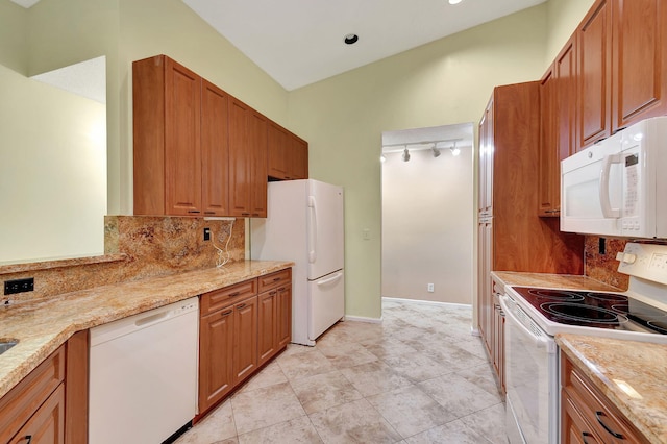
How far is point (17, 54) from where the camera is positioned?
89.6 inches

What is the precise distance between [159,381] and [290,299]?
155 cm

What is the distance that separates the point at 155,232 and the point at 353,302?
2531 mm

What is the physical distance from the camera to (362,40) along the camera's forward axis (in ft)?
10.4

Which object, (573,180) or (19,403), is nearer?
(19,403)

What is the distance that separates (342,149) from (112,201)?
8.76 ft

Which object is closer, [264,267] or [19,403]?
[19,403]

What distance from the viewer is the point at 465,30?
3.30 m

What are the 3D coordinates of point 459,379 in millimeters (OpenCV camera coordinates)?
(1078, 1355, 2422)

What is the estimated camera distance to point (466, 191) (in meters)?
4.39

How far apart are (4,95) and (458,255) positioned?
5.27m

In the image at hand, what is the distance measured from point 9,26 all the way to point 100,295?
237 cm

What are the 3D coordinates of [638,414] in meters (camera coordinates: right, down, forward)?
(0.71, 0.45, 0.65)

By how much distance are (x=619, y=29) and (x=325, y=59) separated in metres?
2.79

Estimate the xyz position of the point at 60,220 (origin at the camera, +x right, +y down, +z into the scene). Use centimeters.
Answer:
(-243, -1, 251)

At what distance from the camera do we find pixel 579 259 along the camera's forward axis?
226 cm

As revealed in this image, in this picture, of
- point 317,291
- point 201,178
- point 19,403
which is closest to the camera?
point 19,403

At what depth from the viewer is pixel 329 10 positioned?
104 inches

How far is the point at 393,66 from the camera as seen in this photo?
3645mm

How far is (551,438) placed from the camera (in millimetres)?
1140

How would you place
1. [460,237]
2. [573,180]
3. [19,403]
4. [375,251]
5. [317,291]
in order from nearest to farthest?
[19,403] → [573,180] → [317,291] → [375,251] → [460,237]

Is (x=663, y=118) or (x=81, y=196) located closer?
(x=663, y=118)

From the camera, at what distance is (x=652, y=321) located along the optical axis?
1.22 metres
